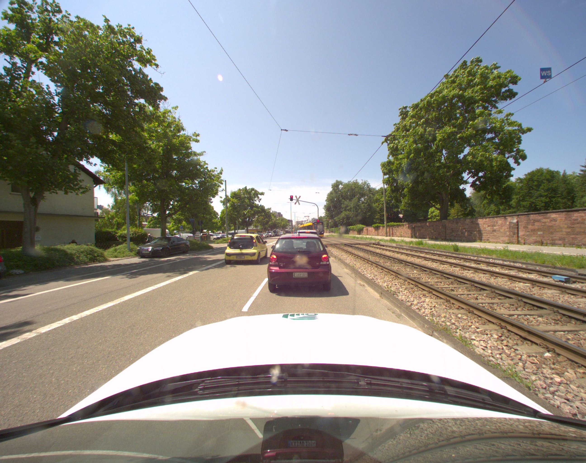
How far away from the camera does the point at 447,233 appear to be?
2184 centimetres

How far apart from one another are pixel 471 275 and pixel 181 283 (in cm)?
916

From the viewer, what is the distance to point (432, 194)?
947 inches

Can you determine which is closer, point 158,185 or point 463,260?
point 463,260

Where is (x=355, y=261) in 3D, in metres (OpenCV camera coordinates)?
(2.92, 1.54, 10.88)

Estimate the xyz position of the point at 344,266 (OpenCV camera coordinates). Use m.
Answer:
(2.06, 1.56, 9.63)

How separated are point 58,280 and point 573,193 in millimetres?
87307

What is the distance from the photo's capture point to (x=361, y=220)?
67.5 m

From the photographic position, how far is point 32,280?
8.30 m

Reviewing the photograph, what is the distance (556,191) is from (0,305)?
85788mm

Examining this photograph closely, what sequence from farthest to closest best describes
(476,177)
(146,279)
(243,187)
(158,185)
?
(243,187), (476,177), (158,185), (146,279)

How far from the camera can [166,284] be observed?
637 centimetres

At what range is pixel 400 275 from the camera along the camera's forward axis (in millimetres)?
7192

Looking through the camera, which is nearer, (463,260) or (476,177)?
(463,260)

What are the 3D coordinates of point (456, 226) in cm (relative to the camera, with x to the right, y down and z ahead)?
(1498, -30, 2065)

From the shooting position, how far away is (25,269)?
31.4 ft

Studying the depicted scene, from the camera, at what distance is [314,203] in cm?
3018

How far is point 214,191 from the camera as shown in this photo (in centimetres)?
2406

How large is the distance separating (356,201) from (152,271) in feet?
203

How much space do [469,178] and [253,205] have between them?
38.7 meters

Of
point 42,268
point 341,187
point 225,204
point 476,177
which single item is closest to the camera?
point 42,268

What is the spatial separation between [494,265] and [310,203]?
22691 millimetres

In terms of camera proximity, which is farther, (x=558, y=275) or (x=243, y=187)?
(x=243, y=187)
